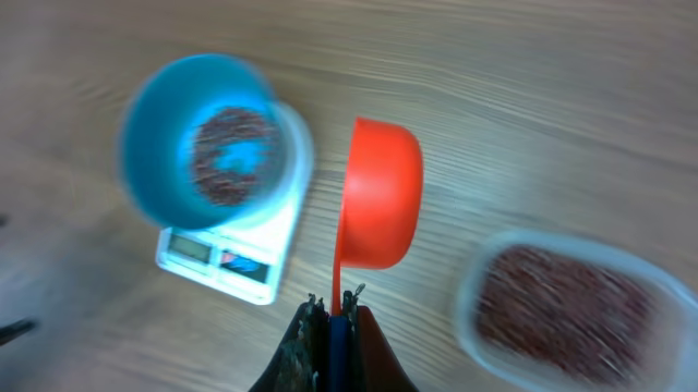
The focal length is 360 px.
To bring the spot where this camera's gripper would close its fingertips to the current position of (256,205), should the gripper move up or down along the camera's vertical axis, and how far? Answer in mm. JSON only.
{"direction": "up", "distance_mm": 25}

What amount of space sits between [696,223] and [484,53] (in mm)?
245

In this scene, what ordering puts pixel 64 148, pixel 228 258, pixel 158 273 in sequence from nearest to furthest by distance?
1. pixel 228 258
2. pixel 158 273
3. pixel 64 148

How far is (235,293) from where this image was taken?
15.43 inches

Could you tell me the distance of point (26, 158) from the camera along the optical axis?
1.676ft

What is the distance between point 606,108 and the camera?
0.34 meters

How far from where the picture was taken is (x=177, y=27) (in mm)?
473

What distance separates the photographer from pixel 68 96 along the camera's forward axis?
0.51 m

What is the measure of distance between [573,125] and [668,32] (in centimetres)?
12.0

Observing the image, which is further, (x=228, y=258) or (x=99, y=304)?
(x=99, y=304)

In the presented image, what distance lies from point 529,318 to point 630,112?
217 millimetres

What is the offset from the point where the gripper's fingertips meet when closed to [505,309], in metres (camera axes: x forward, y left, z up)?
(0.208, -0.137, -0.064)

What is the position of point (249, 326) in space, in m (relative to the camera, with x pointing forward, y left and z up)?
(0.398, 0.110, -0.149)

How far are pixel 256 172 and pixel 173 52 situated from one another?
9.32 inches

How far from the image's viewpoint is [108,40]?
501mm

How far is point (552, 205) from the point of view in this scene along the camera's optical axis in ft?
1.11

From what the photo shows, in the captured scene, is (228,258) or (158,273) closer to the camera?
(228,258)

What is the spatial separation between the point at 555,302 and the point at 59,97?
2.211 ft

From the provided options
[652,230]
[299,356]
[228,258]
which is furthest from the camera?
[228,258]

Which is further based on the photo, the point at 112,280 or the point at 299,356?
the point at 112,280

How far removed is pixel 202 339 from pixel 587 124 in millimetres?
471

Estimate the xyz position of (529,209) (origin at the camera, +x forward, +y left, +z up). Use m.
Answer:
(0.342, -0.178, -0.015)

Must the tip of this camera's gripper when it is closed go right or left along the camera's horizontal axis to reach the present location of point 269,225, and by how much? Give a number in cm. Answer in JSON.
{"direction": "left", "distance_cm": 8.2}

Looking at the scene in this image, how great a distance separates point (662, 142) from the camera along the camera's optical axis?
322 millimetres

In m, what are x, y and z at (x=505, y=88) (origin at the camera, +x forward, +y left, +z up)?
(0.361, -0.163, 0.109)

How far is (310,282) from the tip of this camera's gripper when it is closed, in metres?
0.30

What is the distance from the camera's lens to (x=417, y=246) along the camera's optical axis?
0.36 metres
